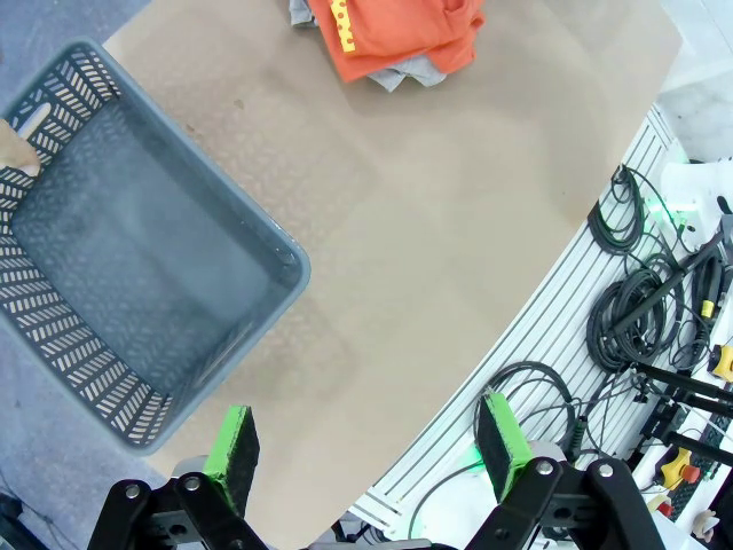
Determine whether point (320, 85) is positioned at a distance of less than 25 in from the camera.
yes
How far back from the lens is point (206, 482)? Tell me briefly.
The range from the camera to point (206, 482) is 3.7 in.
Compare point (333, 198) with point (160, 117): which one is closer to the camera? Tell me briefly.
Between point (333, 198) and point (160, 117), the one more in the foreground is point (160, 117).
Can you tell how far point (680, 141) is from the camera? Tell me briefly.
Point (680, 141) appears at a camera distance of 61.9 in.
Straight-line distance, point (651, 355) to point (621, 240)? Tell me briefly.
The Euclidean distance from point (651, 355) to point (621, 240) measures 9.7 in.
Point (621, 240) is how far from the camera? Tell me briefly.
Point (621, 240) has a depth from the camera of 27.9 in.
